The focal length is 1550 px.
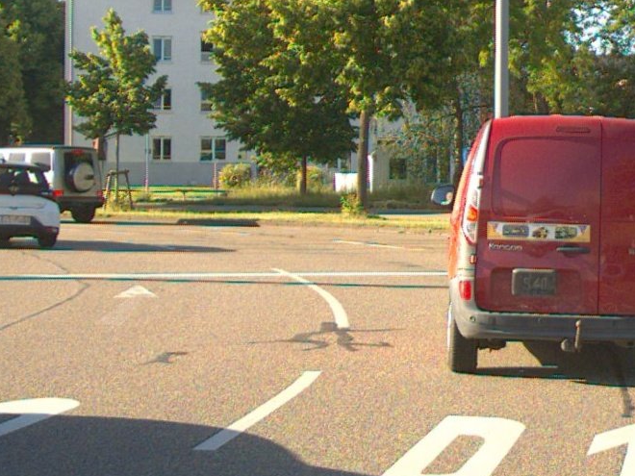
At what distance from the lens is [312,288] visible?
60.8 feet

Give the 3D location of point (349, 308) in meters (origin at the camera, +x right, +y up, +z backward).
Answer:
(0.33, -0.68, -15.91)

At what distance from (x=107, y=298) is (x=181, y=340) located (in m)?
4.15

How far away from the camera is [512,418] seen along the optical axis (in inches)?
356

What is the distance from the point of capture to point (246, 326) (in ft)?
46.1

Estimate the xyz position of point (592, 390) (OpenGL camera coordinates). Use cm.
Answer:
(181, -97, -1025)

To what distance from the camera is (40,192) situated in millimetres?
26783

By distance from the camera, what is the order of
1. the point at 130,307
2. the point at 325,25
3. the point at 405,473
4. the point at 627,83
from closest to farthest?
the point at 405,473, the point at 130,307, the point at 325,25, the point at 627,83

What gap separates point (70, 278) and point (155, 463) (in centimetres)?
1235

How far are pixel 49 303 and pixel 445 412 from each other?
303 inches

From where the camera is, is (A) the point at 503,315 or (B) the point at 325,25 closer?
(A) the point at 503,315

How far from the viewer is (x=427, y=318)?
14.9 metres

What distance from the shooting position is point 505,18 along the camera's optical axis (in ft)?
142

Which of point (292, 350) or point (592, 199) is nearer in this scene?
point (592, 199)

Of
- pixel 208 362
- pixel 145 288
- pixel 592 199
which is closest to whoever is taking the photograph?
pixel 592 199

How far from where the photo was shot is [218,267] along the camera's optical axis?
72.5 feet

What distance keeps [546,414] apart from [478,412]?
447mm

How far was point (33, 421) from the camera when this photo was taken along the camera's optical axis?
8.98 m

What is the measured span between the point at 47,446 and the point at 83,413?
42.8 inches

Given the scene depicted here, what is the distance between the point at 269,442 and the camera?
27.6ft

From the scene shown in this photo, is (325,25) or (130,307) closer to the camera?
(130,307)

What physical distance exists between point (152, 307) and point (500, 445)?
8.11 metres

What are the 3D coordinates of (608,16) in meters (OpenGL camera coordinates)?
(10.37, 7.56, -54.81)
